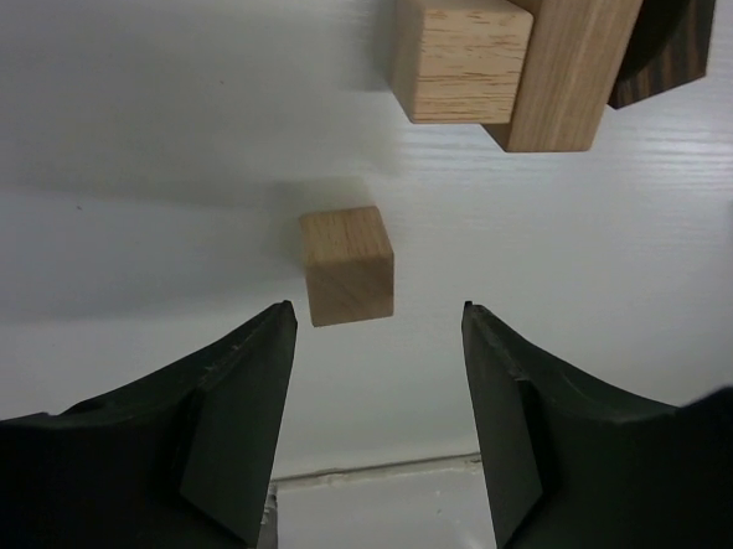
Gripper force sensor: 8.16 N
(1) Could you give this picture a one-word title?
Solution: Blocks
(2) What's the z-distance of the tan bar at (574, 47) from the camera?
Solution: Around 12.9 cm
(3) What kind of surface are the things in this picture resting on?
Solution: They are resting on a smooth, pale surface that looks white or light grey.
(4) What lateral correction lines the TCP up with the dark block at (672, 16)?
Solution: Right: 8.2 cm
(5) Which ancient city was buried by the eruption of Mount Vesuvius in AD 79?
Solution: Pompeii
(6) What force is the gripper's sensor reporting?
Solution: The gripper force sensor is reporting 8.16 N.
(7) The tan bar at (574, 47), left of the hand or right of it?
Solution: Right
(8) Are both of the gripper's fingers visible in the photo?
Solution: Yes, both of the gripper's fingers can be seen.
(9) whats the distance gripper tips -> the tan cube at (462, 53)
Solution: Around 7.7 cm
